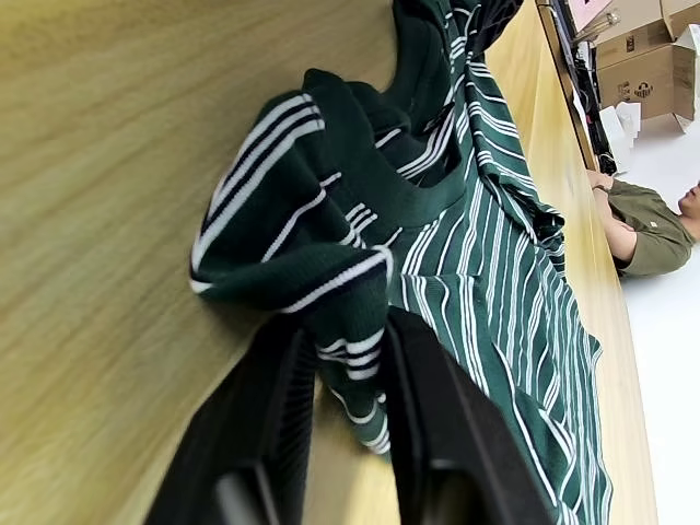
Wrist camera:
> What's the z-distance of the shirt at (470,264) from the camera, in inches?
The camera is 7.3 inches from the shirt at (470,264).
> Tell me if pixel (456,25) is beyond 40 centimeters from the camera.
No
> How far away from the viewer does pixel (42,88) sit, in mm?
Maybe 68 millimeters.
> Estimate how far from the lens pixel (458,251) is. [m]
About 0.178 meters.
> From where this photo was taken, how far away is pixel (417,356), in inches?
Close to 2.7 inches.
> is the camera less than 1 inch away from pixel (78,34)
No
